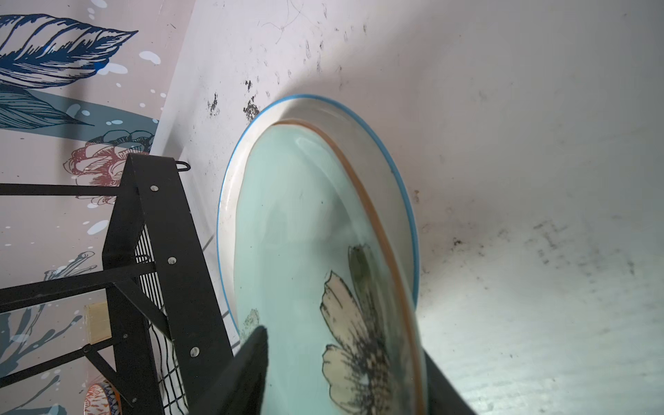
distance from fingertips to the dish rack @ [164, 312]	0.240 m
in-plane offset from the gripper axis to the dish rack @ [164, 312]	left by 0.175 m, down by 0.120 m
